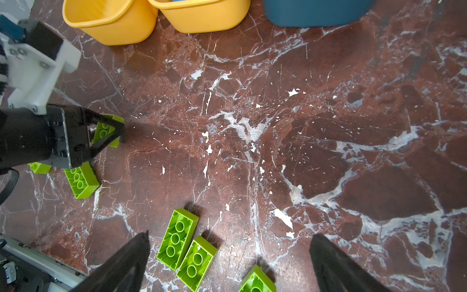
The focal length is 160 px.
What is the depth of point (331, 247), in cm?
7.8
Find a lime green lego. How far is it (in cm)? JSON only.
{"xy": [198, 259], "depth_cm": 21.2}
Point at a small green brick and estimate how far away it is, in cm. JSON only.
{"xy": [184, 221], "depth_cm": 22.3}
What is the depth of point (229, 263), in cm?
21.8
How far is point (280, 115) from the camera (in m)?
0.230
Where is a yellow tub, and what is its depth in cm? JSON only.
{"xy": [117, 21], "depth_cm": 26.6}
